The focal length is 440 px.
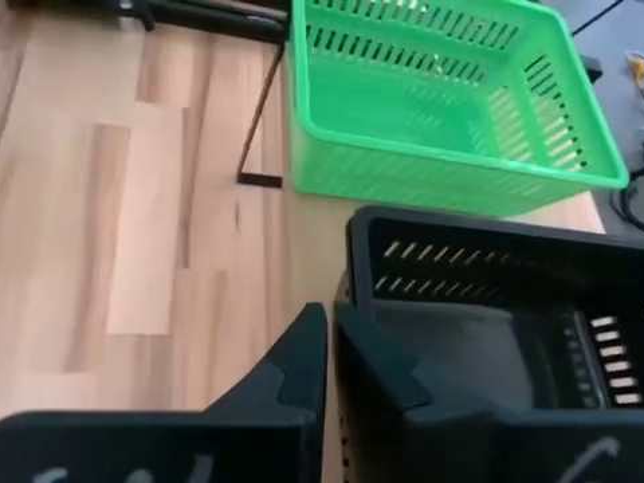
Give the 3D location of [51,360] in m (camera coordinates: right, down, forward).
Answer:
(-0.173, 0.076, 0.265)

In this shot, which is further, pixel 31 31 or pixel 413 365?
pixel 31 31

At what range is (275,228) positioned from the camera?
35.9cm

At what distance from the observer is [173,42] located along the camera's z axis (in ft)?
1.32

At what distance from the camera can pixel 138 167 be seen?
339mm

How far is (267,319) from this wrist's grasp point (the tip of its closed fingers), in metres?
0.22

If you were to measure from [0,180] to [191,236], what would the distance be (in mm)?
142

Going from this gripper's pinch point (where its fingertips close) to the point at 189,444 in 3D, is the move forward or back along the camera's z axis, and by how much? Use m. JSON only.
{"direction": "back", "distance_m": 0.076}

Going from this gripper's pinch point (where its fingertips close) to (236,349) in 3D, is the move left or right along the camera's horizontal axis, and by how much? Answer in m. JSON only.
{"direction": "left", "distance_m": 0.065}

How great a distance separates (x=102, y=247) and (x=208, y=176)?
3.99 inches

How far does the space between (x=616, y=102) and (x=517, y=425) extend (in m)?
2.63

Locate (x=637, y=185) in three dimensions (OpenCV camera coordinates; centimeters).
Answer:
(138.3, -24.4, 198.9)

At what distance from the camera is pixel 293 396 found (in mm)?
61

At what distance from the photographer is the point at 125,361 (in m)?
0.28

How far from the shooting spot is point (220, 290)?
32.2cm

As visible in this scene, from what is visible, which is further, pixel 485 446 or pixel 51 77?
pixel 51 77

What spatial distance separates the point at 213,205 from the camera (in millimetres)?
347

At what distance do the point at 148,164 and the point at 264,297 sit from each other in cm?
14.3

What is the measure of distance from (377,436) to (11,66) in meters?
0.41

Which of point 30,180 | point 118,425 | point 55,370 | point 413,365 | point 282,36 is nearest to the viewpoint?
point 118,425

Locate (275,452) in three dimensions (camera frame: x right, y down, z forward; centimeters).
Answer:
(-0.4, 1.7, 3.5)

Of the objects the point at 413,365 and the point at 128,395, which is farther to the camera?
the point at 128,395

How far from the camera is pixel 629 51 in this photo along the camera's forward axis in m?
2.40

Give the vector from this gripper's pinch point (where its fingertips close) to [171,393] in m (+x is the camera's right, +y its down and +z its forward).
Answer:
(-0.104, 0.083, 0.173)

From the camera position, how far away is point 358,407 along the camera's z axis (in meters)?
0.08

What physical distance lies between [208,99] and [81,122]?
10.9cm

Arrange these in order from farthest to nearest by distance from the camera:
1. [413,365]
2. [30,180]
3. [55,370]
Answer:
1. [30,180]
2. [55,370]
3. [413,365]
